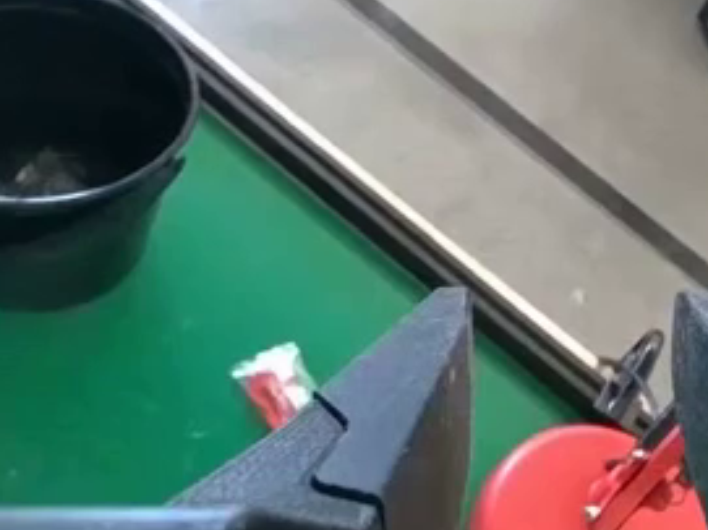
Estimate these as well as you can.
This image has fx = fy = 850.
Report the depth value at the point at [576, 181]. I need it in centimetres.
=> 182.3 centimetres
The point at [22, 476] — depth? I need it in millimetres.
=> 441 millimetres
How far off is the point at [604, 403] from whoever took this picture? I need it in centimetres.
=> 50.1 centimetres
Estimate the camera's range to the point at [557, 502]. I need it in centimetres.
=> 45.4 centimetres
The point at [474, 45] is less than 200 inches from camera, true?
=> yes
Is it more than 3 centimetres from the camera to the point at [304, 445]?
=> yes
